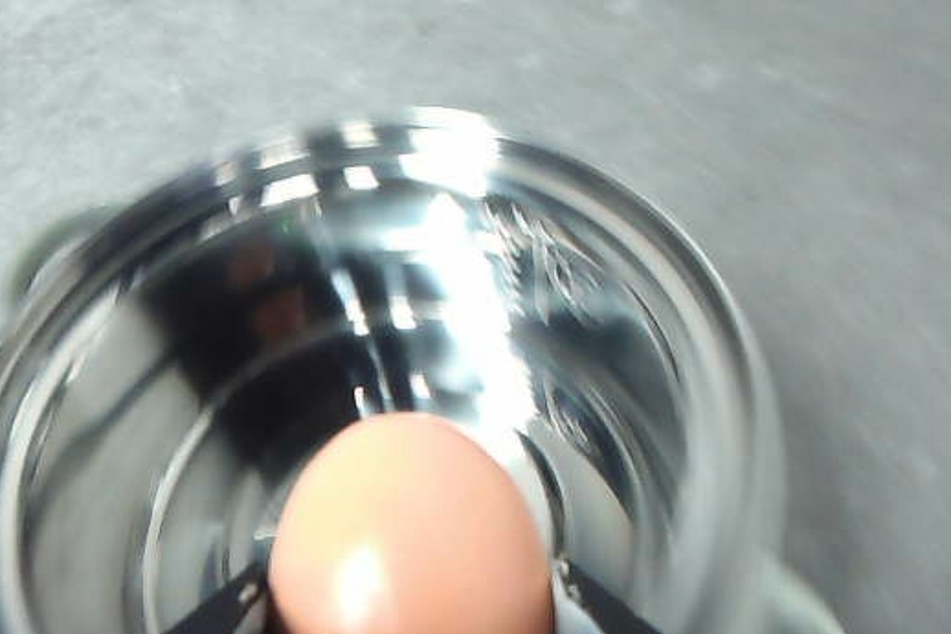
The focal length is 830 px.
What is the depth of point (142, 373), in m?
0.311
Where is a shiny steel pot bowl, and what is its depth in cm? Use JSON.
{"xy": [347, 271], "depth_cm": 31.2}
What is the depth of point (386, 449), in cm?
12.1
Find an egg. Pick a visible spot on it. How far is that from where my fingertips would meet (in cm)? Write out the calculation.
Where the fingertips would meet: pixel (412, 583), depth ≈ 13.4 cm
Egg: pixel (412, 609), depth ≈ 10.5 cm
Forward = object depth − fingertip depth = 10.5 − 13.4 = -2.9 cm
Right of the fingertips ≈ 0.0 cm
Down from the fingertips ≈ -0.2 cm
Distance = √(forward² + right² + down²) = √((-2.9)² + 0.0² + (-0.2)²) = 2.9 cm
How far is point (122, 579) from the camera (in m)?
0.304
